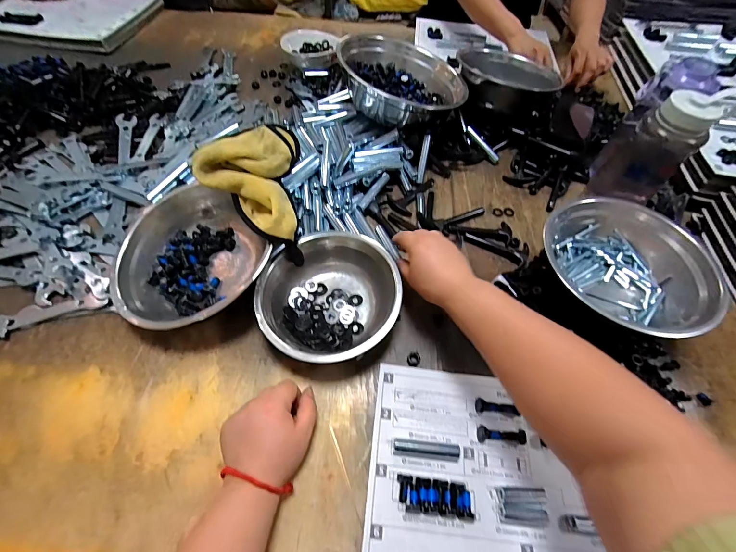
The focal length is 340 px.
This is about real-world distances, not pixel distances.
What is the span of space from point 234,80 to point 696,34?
3.771 feet

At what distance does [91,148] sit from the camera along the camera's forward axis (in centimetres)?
65.4

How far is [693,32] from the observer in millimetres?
875

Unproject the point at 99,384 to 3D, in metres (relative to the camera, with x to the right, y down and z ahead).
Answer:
(-0.331, 0.134, 0.421)

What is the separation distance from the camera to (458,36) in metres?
0.950

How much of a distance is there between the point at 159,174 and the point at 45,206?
6.72 inches

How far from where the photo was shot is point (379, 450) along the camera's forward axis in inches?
15.37

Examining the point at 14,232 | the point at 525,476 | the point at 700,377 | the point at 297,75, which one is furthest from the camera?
the point at 297,75

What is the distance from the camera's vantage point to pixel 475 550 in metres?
0.347

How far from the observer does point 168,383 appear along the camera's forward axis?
1.402ft

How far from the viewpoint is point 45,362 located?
43.9 cm

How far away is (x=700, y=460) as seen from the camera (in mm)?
220

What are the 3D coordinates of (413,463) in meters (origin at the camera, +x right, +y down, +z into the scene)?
(0.052, 0.213, 0.387)

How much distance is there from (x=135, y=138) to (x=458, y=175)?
0.620 meters

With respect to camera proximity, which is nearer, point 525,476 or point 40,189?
point 525,476

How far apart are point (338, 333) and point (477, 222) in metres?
0.316

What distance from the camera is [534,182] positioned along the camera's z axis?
0.640m

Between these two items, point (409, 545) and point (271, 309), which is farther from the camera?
point (271, 309)

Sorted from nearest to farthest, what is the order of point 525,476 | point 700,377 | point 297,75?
point 525,476 → point 700,377 → point 297,75

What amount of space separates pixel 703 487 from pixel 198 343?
1.641 ft

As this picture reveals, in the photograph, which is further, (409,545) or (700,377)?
(700,377)

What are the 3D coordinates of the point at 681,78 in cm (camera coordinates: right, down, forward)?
(47.1, -29.8, 51.3)

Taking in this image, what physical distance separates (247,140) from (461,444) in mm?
535
